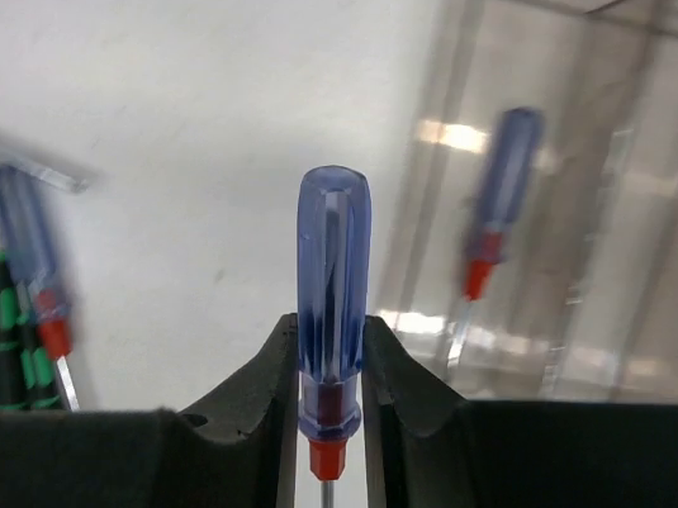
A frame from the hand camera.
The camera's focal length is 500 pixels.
### Along the optical axis, what's the offset from the point at <664, 0> to the point at <517, 392>?
(A) 0.112 metres
(B) 0.060 metres
(B)

### Along the optical axis, what's the offset from the point at <524, 455> to the point at <445, 110>?
(A) 0.449 metres
(B) 0.123 metres
(C) 0.235 metres
(C)

### Along the optical axis, what's the offset from the point at <37, 495> to the blue-and-red-handled screwdriver at <332, 273>?
(A) 0.087 metres
(B) 0.054 metres
(C) 0.141 metres
(D) 0.228 metres
(A)

### how about the point at <44, 292>, is it farther than 0.2 metres from the camera
(A) No
(B) Yes
(B)

### Measure how far the blue-and-red-handled screwdriver at <332, 273> and the point at <387, 57> are from each other.
(A) 0.045 metres
(B) 0.090 metres
(C) 0.181 metres
(D) 0.364 metres
(C)

### Quick one: depth of the point at <387, 57>?
(A) 0.441 metres
(B) 0.092 metres
(C) 0.155 metres
(D) 0.261 metres
(D)

